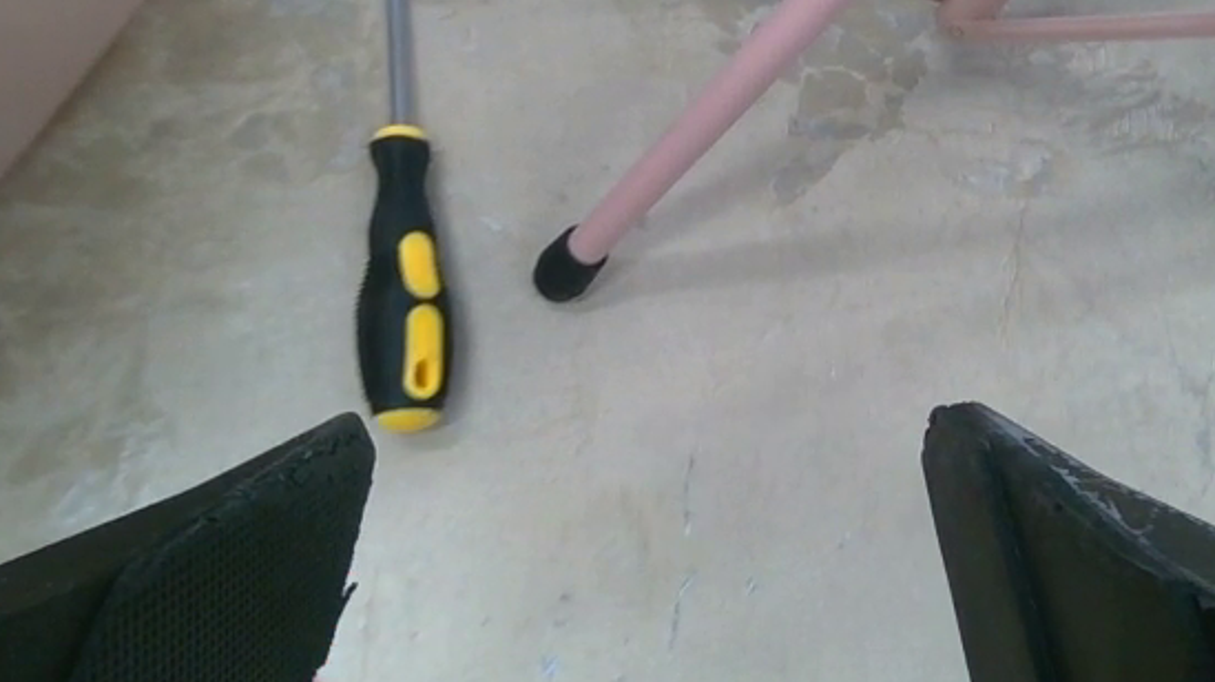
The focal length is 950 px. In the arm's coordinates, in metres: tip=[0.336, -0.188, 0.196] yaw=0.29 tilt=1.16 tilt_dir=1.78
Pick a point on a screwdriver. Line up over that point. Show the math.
Screwdriver: pixel (401, 291)
Spot straight below the gripper: (585, 509)
Offset right in the image ≈ -0.061 m
Offset up in the image ≈ 0.064 m
Image right, in the arm's axes = (cos(yaw), sin(yaw)) = (cos(0.29), sin(0.29)) = (0.958, 0.286)
Image up, in the arm's axes = (-sin(yaw), cos(yaw)) = (-0.286, 0.958)
Move = offset right · image right + offset up · image up = -0.061 · (0.958, 0.286) + 0.064 · (-0.286, 0.958) = (-0.077, 0.044) m
Target = tip + move = (0.336, -0.188) + (-0.077, 0.044) = (0.259, -0.144) m
Length of the move = √((-0.077)² + 0.044²) = 0.089 m
Lined up to begin with (within 0.02 m)? 0.089 ≥ 0.02, so no
